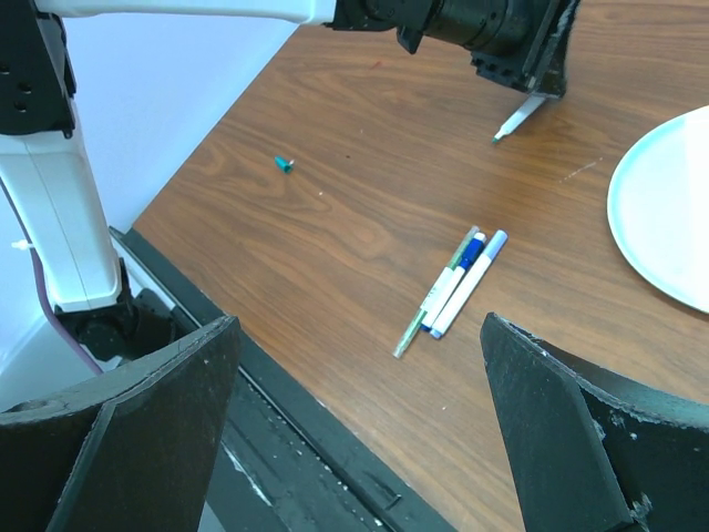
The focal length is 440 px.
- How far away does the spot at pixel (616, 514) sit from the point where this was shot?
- 0.071 m
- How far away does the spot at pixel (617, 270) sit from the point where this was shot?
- 0.371 m
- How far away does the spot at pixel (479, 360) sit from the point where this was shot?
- 0.388 m
